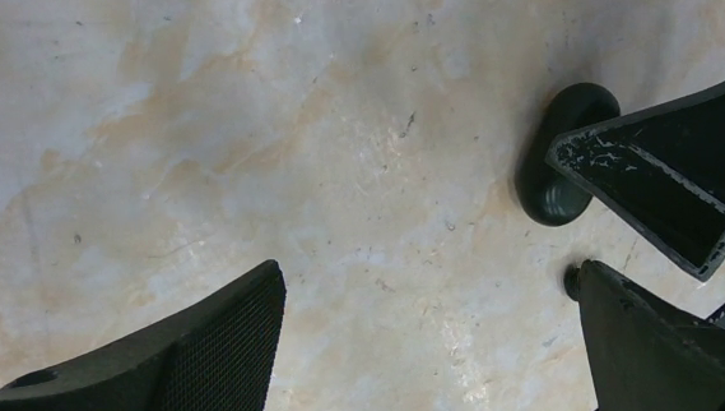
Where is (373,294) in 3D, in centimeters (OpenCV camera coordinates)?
(0.6, 3.8, 23.7)

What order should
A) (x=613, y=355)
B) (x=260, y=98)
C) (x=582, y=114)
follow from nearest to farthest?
1. (x=613, y=355)
2. (x=260, y=98)
3. (x=582, y=114)

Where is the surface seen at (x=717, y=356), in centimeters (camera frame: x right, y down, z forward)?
(5.6, 2.4, 7.9)

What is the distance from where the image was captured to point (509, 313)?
275 mm

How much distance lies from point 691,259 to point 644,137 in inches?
1.85

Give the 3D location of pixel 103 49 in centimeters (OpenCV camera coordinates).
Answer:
(-7.5, -4.6, 17.1)

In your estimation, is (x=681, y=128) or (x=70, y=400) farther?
(x=681, y=128)

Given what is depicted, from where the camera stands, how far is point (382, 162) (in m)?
0.22

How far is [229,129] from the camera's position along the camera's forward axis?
193 mm

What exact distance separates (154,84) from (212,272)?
67 millimetres

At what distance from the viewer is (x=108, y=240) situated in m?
0.19

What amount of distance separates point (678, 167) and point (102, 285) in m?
0.20

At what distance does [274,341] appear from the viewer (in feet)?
0.47

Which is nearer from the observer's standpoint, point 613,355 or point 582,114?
point 613,355

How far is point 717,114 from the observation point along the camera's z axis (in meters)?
0.17

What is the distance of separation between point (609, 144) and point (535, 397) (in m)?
0.17

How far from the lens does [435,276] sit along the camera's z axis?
24.8 cm

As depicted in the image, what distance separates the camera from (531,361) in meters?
0.29

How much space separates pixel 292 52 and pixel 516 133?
10.8cm

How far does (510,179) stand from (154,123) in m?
0.15

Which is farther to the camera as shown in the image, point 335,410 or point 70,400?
point 335,410

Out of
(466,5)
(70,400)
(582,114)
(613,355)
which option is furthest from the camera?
(582,114)

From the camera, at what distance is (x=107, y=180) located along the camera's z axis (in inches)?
7.20
